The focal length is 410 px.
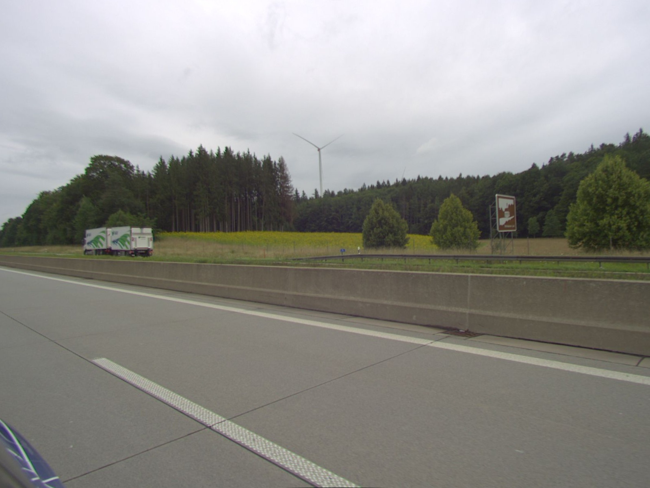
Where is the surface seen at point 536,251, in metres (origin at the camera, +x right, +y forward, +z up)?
(14.08, 26.47, -0.49)

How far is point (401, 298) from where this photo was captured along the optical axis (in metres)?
8.03

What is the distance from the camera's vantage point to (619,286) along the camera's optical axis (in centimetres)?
552

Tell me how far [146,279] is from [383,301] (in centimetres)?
1157

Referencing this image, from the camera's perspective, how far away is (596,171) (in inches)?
1171

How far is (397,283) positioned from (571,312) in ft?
10.2

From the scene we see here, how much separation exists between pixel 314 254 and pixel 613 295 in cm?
3628

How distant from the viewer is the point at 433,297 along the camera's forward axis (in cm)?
756

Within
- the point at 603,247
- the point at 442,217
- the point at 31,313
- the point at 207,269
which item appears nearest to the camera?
the point at 31,313

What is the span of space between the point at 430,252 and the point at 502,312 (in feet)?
85.0

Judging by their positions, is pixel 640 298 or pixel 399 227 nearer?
pixel 640 298

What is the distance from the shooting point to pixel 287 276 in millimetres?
10486

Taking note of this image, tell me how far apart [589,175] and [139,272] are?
31124 mm

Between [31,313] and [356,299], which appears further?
[31,313]

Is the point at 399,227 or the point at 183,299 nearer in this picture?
the point at 183,299

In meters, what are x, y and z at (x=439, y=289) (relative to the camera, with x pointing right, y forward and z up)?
(2.16, 7.54, -0.83)

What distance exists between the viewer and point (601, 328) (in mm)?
5640

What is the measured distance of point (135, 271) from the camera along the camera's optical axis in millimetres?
17345

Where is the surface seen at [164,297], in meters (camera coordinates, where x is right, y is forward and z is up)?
(-4.89, 12.55, -1.58)

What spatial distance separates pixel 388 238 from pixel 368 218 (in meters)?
3.67

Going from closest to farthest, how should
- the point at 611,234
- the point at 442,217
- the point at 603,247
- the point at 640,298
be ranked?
1. the point at 640,298
2. the point at 611,234
3. the point at 603,247
4. the point at 442,217

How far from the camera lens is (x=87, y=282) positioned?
18682mm

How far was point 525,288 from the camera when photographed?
6454 mm
